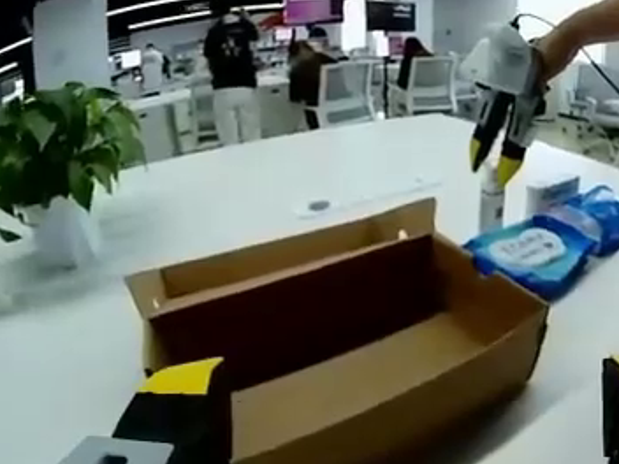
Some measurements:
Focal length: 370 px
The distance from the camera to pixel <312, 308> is 13.3 inches.
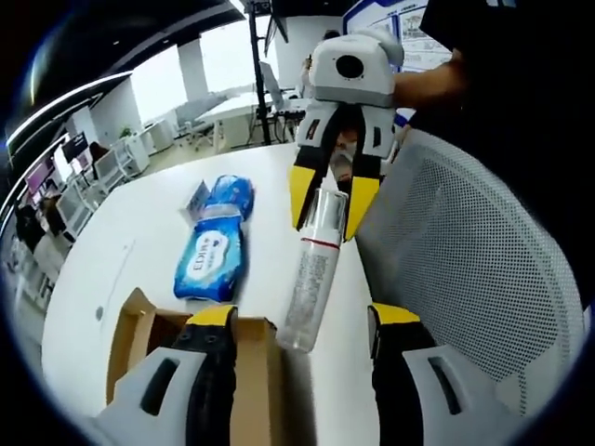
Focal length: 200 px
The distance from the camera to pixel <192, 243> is 12.9 inches.
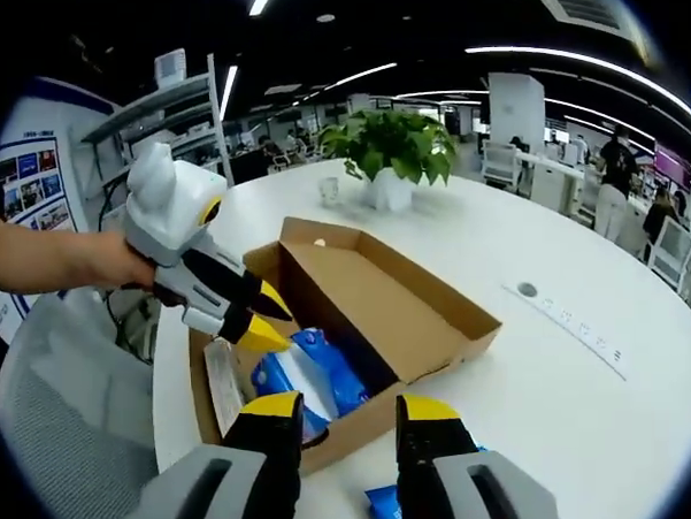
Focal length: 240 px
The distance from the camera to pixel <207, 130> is 63.7 inches.
